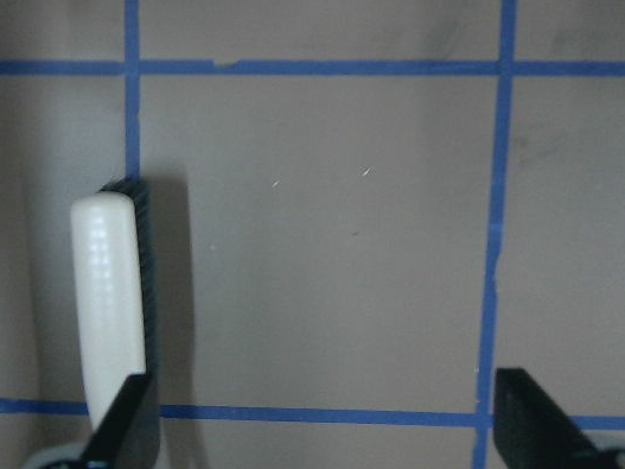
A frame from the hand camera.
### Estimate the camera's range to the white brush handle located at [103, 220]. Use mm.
323 mm

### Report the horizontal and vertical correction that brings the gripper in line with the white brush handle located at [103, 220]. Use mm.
119 mm to the left; 21 mm up

